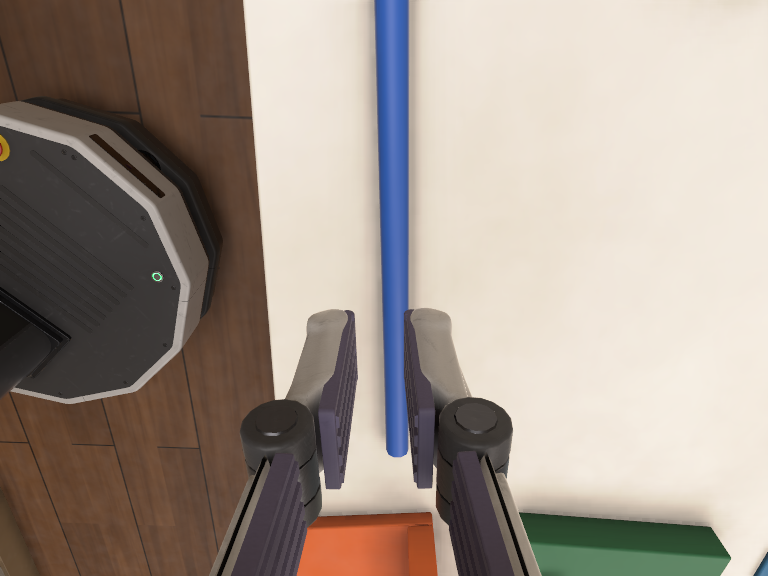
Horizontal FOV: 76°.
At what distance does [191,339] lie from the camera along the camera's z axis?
121.9 centimetres

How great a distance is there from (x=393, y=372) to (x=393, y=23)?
194 mm

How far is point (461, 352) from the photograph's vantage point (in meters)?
0.320

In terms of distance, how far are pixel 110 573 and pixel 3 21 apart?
1.643 meters

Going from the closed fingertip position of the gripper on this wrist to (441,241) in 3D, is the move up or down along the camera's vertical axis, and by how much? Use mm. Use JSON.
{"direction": "up", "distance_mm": 51}

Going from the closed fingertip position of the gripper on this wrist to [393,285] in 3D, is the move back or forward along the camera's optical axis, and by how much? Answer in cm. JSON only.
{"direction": "forward", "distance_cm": 14.6}

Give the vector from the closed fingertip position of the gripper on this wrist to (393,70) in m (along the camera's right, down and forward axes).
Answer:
(0.006, -0.126, 0.095)

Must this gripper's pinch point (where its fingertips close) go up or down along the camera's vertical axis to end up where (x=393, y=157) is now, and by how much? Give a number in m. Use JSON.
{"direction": "up", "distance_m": 0.090}

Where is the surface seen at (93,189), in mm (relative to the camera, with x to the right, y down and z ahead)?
(-469, -159, 789)

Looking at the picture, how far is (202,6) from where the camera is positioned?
0.893 m

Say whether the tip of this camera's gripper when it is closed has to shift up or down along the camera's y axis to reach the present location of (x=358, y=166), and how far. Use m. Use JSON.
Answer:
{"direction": "up", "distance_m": 0.090}

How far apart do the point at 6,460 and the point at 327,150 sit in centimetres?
166.3

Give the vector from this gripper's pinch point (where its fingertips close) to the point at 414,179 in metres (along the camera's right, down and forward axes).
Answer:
(0.018, -0.083, 0.134)

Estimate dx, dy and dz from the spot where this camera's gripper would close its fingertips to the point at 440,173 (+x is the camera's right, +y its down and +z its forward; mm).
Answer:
(32, -86, 132)

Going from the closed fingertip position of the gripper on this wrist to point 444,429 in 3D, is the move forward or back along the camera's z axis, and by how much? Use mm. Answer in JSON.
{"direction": "back", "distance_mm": 37}

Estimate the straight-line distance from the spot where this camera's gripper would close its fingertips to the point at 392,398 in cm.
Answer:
19.0

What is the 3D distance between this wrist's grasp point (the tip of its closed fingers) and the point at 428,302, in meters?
0.172

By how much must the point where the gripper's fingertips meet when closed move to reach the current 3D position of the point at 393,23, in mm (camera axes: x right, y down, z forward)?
(6, -143, 87)

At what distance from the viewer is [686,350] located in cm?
31.8

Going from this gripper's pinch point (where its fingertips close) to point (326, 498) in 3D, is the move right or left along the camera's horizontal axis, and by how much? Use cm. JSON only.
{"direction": "left", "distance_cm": 4.4}
